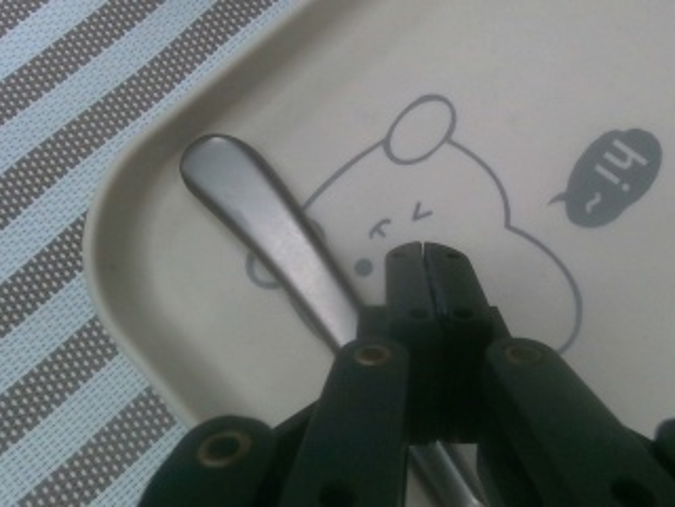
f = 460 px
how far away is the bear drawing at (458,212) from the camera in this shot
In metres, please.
0.115 metres.
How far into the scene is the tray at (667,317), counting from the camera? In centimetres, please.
10.8 centimetres.
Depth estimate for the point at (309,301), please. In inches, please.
4.4 inches.
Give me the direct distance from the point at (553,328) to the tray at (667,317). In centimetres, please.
3.0 centimetres.
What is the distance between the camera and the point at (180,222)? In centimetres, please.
11.9 centimetres.
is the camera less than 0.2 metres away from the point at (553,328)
Yep.
